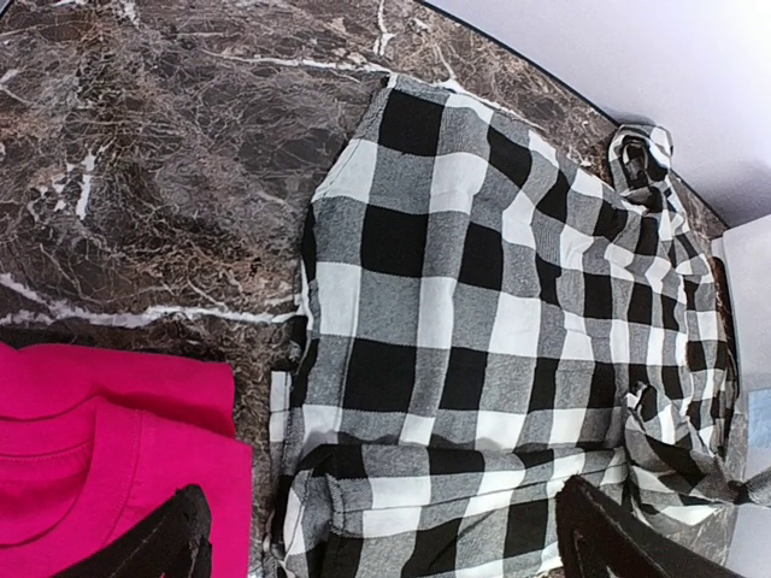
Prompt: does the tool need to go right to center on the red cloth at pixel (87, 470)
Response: no

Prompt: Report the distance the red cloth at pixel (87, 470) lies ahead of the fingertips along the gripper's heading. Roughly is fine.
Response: 1 inch

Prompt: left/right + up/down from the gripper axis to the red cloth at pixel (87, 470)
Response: left: 4.9 inches and down: 1.4 inches

